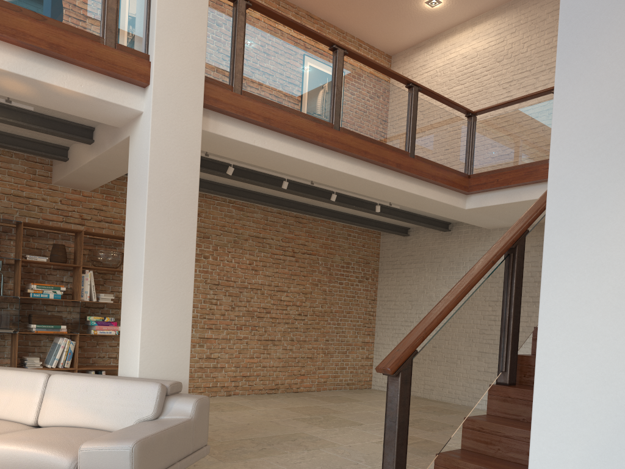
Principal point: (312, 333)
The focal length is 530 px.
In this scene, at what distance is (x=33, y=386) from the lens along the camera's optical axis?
3.90 meters

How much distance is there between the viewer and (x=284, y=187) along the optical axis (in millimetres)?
6069

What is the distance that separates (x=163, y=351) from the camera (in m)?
4.37

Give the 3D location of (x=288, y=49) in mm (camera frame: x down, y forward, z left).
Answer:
(-2746, 5149, 233)

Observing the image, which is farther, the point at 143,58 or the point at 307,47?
the point at 307,47

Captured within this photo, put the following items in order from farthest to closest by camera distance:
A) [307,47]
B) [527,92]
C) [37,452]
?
[527,92], [307,47], [37,452]

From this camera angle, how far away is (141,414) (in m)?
3.70

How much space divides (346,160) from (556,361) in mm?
4552

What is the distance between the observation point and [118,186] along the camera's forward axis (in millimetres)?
7049

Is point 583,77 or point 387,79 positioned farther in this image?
point 387,79

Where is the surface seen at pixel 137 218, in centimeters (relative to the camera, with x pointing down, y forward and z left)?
(-94, 436, 144)

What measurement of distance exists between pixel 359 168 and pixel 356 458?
3.12 m

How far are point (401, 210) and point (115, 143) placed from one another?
15.2 ft

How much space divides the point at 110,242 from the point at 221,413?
8.84 ft

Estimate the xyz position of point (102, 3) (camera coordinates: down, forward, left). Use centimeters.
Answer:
(-250, 403, 159)

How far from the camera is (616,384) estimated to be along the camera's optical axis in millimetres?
1516

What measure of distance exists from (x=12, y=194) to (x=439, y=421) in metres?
5.80

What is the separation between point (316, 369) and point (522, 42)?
610 cm

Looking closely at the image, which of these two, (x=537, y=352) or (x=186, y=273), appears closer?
(x=537, y=352)

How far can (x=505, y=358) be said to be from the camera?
3.31 meters

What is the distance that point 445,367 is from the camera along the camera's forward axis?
9.69ft

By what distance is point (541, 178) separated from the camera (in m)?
6.22

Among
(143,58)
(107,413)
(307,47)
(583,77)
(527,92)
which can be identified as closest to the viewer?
(583,77)
